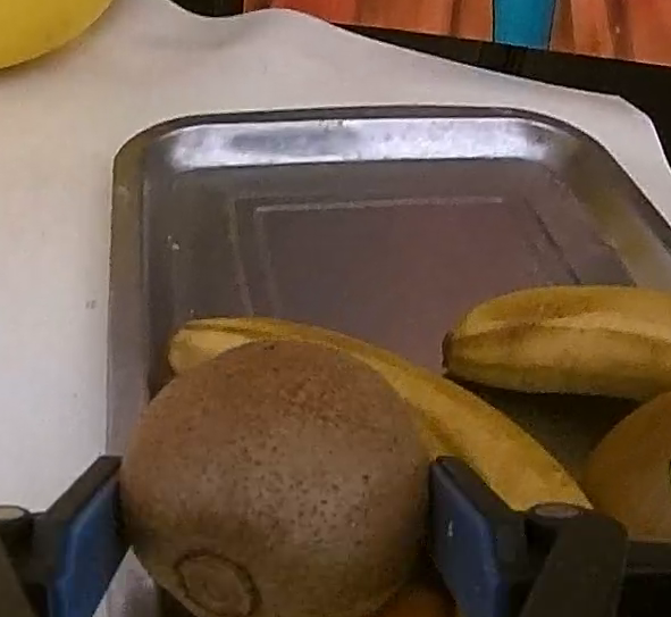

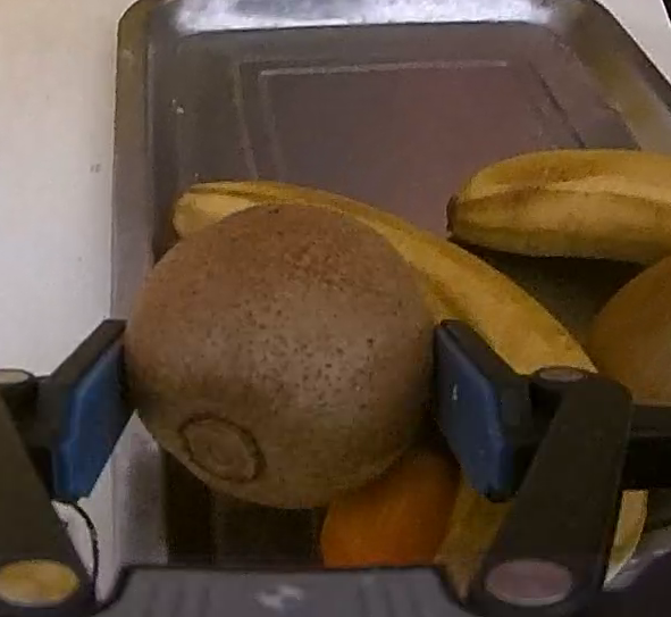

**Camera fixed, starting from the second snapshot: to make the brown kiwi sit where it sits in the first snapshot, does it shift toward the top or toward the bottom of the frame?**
toward the bottom

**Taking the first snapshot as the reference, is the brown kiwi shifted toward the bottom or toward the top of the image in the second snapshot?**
toward the top

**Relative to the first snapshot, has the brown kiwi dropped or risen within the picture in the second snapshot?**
risen

